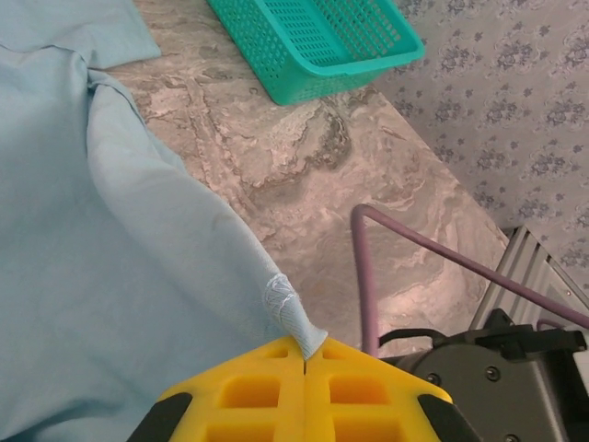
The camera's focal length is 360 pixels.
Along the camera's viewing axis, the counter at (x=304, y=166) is 47cm out.
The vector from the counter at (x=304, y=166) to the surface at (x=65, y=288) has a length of 30cm.
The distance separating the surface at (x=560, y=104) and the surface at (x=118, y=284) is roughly 63cm.
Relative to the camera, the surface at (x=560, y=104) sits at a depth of 53cm.
